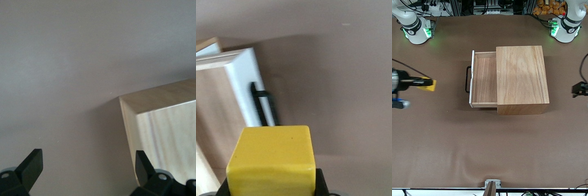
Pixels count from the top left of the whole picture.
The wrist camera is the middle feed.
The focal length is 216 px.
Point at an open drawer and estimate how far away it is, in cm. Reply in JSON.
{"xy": [208, 110], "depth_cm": 39.3}
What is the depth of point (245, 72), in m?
0.379
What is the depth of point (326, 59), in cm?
49.3
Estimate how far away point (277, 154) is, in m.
0.134
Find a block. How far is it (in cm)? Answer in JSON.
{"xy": [272, 174], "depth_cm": 12.3}
